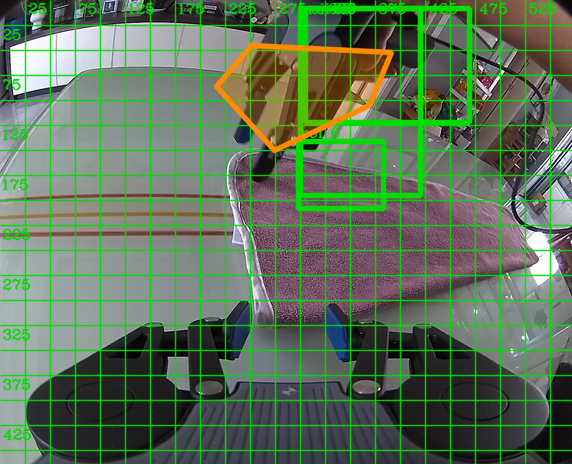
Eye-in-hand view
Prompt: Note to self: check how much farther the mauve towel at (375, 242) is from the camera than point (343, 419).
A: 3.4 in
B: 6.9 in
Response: B: 6.9 in

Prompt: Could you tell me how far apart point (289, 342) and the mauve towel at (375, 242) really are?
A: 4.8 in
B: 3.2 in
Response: A: 4.8 in

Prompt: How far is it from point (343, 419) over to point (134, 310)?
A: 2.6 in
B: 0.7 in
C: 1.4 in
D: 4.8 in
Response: D: 4.8 in

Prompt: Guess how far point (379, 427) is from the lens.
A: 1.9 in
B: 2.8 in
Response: A: 1.9 in

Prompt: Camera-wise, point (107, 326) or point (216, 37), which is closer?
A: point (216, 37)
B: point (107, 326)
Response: B: point (107, 326)

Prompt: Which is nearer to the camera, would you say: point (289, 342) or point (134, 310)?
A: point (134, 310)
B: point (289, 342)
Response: A: point (134, 310)

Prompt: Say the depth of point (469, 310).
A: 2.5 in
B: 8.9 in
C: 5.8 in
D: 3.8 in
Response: B: 8.9 in

